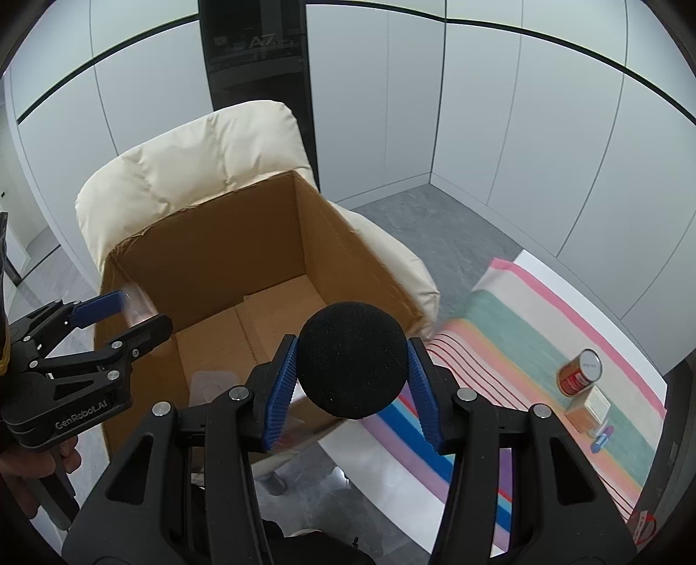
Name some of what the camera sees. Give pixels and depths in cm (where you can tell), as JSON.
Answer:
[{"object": "black round foam ball", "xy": [353, 359], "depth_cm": 11.2}, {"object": "white desk", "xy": [561, 284], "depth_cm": 43.2}, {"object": "big open brown cardboard box", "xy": [209, 244], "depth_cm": 34.8}, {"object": "white label", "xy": [590, 409]}, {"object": "striped pastel cloth", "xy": [513, 348], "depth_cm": 35.1}]

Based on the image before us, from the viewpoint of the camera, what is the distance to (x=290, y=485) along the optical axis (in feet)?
1.849

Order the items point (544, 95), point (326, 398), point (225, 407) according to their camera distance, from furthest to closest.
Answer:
point (544, 95)
point (326, 398)
point (225, 407)

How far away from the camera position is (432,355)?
0.354 m

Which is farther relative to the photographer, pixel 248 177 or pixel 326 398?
pixel 248 177

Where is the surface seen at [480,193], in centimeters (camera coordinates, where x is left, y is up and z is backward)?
(-70.6, 43.3, -127.3)

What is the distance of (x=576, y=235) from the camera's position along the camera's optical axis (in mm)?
862

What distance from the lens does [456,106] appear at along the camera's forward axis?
111.8cm

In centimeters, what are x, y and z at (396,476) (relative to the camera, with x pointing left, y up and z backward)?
(-5.6, -24.1, -24.8)

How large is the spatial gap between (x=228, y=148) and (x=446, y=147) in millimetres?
1255

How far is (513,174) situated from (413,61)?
2.368ft

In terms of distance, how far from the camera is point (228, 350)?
1.313ft

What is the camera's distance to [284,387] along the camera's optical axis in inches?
3.56

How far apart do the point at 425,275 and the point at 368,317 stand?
277mm

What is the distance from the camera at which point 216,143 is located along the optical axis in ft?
1.508

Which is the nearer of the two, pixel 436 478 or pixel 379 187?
pixel 436 478

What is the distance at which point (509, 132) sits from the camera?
0.945 metres

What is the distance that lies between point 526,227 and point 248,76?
1402 mm
